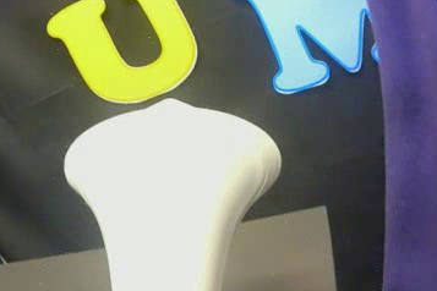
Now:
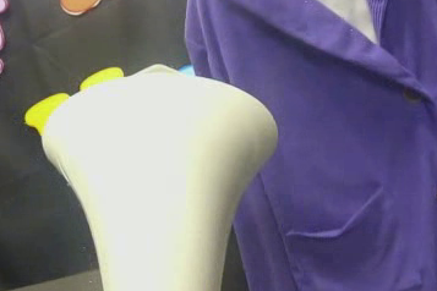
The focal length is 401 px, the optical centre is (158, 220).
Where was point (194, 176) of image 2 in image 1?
moved
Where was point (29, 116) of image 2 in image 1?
[55, 27]
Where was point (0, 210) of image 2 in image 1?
[24, 144]
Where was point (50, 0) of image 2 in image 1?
out of view
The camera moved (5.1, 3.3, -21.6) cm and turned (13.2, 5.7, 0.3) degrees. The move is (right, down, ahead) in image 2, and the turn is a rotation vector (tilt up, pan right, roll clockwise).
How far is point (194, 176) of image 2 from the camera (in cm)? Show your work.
In image 1: it moved, so can't triangulate
Depth by eye ≈ 12.8 cm
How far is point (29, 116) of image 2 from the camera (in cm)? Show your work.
In image 1: (55, 27)
Lens distortion: too large to triangulate
Depth by eye ≈ 101.9 cm
